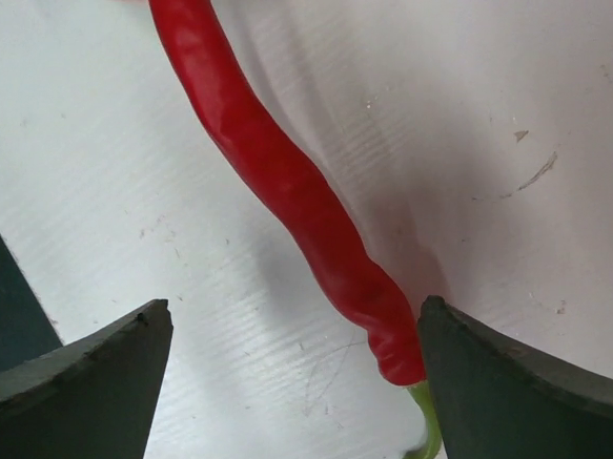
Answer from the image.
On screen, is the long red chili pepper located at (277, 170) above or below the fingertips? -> above
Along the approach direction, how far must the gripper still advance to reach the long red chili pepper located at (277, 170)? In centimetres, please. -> 4.2 cm
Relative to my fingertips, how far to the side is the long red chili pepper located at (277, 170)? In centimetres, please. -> 0.4 cm left
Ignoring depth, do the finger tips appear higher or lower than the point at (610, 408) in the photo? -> higher
